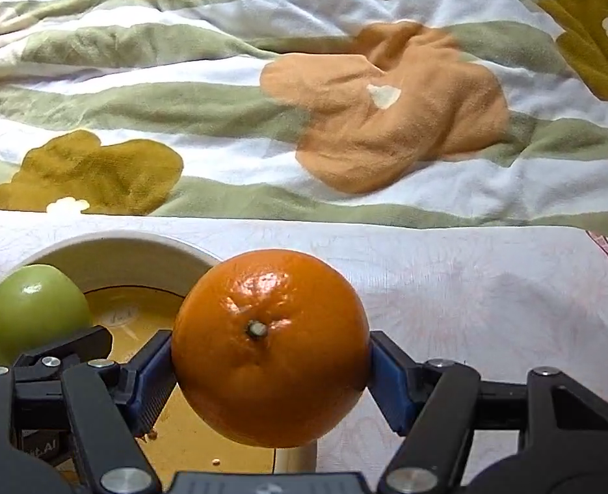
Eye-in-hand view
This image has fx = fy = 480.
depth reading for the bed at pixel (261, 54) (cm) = 58.9
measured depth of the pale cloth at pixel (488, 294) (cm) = 22.7
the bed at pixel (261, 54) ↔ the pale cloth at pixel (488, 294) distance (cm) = 47.5
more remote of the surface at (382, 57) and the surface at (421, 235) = surface at (382, 57)
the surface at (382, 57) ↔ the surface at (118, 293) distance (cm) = 45.5
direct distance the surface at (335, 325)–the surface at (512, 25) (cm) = 55.6
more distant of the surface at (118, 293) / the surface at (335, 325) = surface at (118, 293)
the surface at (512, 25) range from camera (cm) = 51.7
